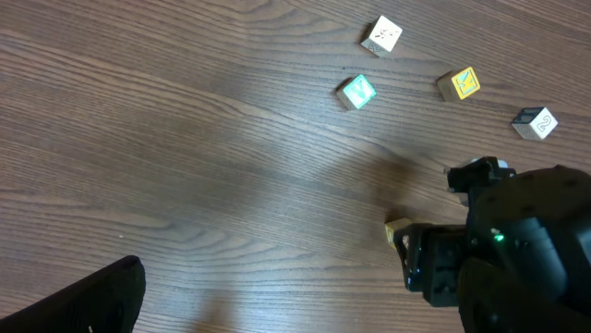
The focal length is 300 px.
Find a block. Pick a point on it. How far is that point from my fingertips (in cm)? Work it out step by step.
Where the fingertips would meet: at (293, 273), depth: about 9.5 cm
Block: at (534, 123), depth: about 37.9 cm
Ahead = object depth - fingertip depth = 37.9 - 9.5 = 28.4 cm
Right of the fingertips: about 30.4 cm
Down from the fingertips: about -8.9 cm
Straight-line distance = sqrt(ahead^2 + right^2 + down^2) = sqrt(28.4^2 + 30.4^2 + (-8.9)^2) = 42.5 cm
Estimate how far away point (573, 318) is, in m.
0.061
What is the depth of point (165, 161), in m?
0.350
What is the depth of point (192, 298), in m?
0.377
